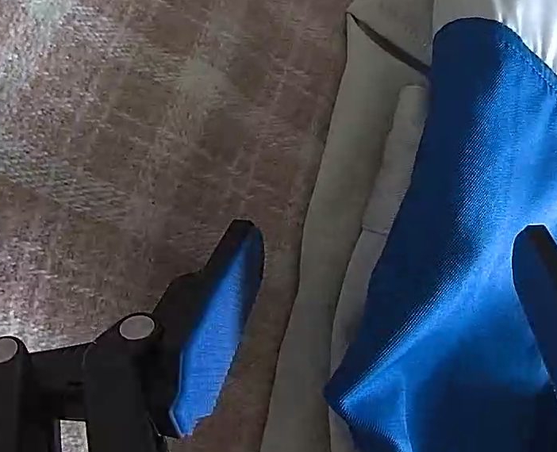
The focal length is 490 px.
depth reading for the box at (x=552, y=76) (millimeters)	not in the image
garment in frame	yes
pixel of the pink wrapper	not in view
